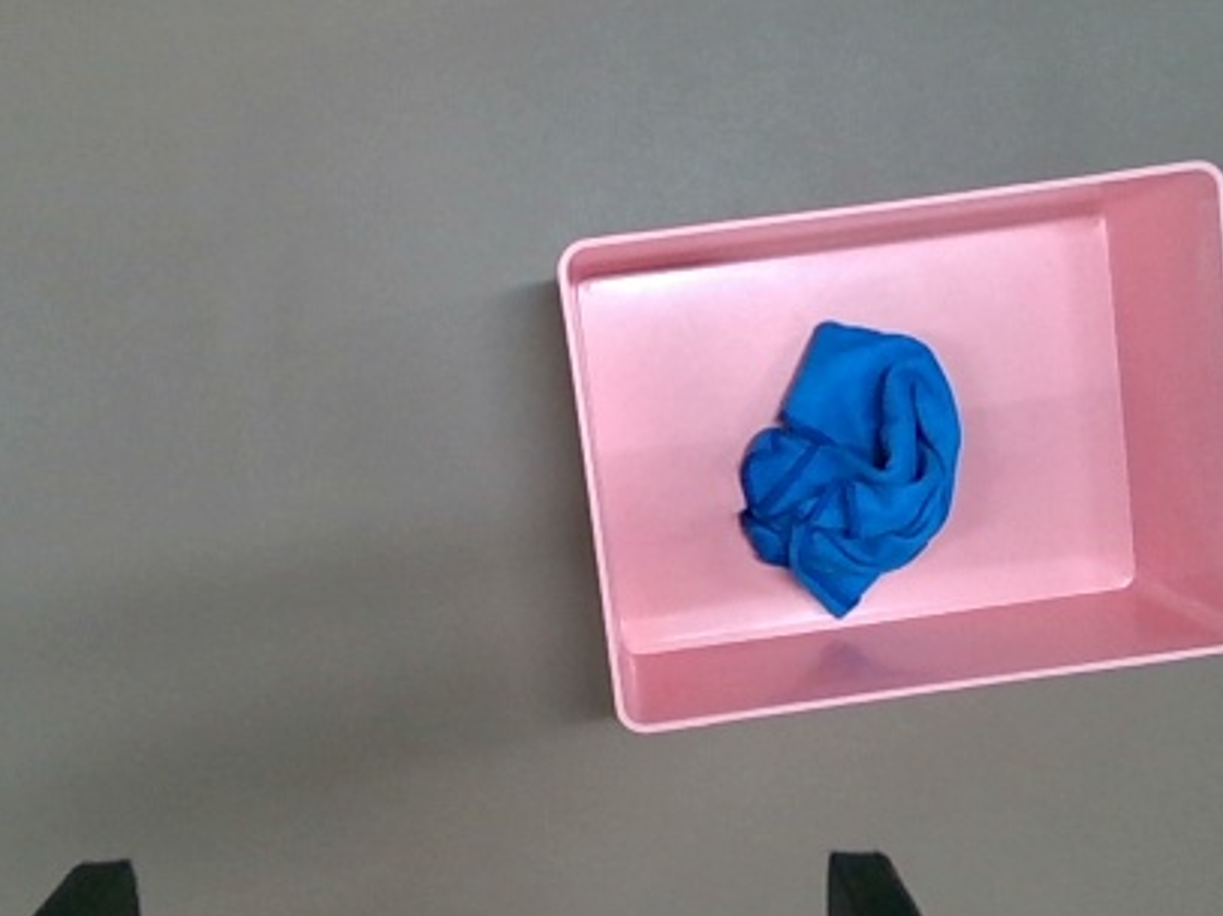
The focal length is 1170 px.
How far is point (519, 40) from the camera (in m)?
0.637
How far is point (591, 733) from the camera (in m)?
0.677
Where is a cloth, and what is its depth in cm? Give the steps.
Pixel: (857, 462)
Opposite edges: (796, 573), (924, 347)
Apparent size = sqrt((924 - 796)**2 + (573 - 347)**2) = 260 px
Physical size ~ 13.8 cm
Depth = focal length * physical size / apparent size = 1170 * 13.8 / 260 = 62.1 cm
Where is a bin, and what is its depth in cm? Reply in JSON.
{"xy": [917, 685], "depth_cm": 58.5}
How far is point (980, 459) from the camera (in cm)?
66.1
